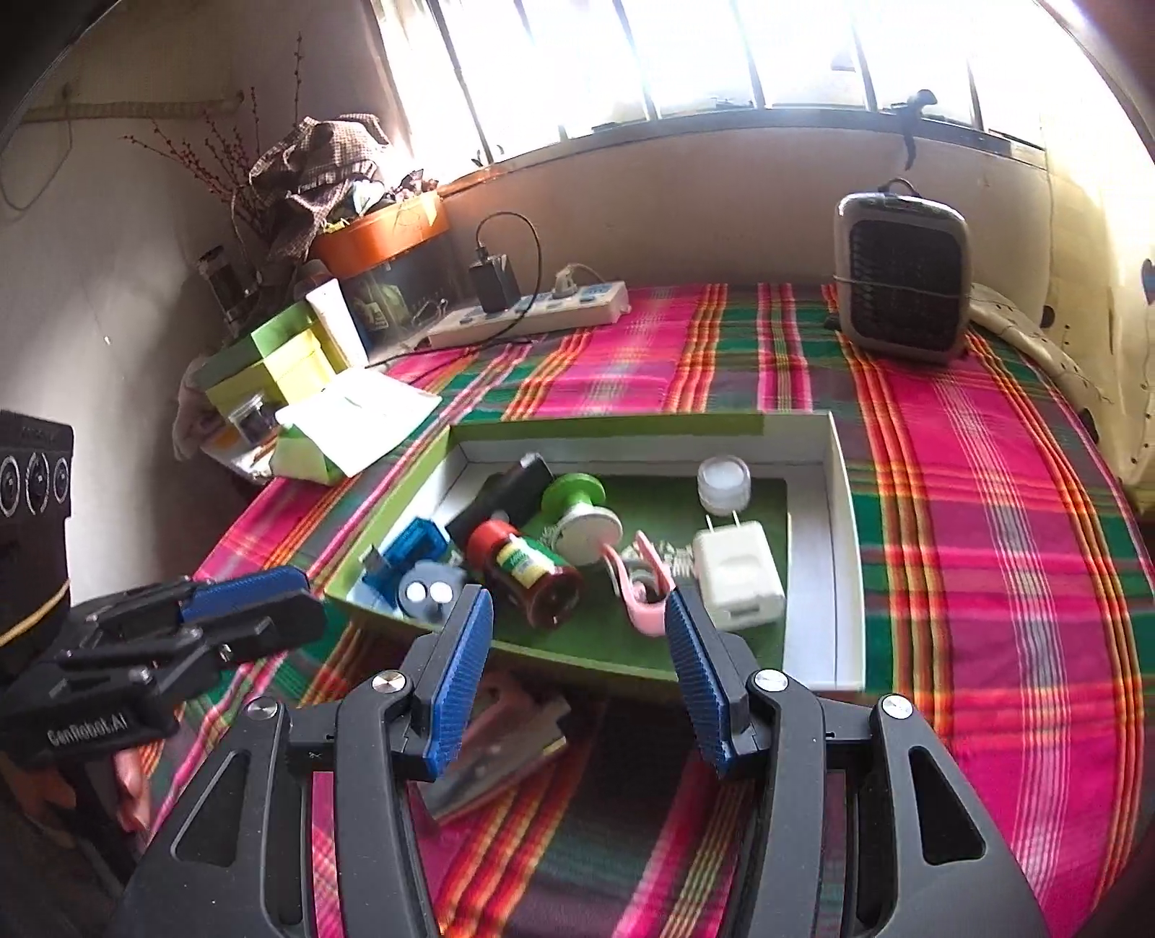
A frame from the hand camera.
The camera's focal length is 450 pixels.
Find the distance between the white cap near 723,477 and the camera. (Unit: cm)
21.4
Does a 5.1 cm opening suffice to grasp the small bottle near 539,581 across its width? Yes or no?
yes
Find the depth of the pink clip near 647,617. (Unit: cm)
17.2
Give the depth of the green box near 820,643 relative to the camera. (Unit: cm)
15.4
